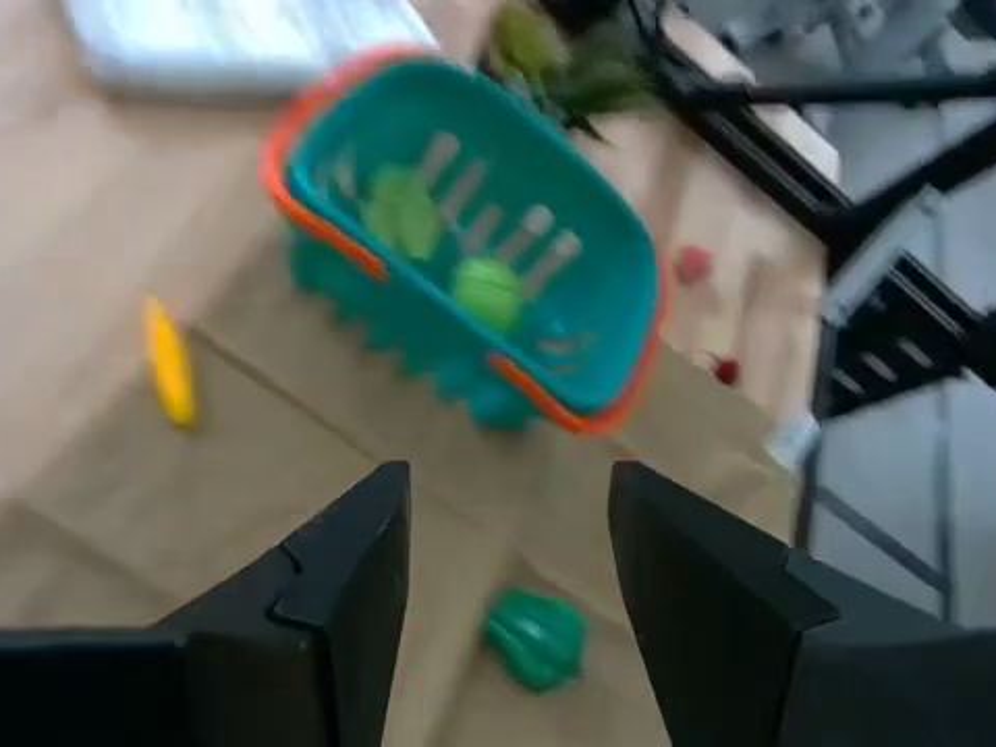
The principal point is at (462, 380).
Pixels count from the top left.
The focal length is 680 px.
Query: How is the green toy pepper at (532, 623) positioned relative to the camera? Give its x, y, z in millimeters, where the axes are x right, y down, z forward.
Result: 39, 132, 363
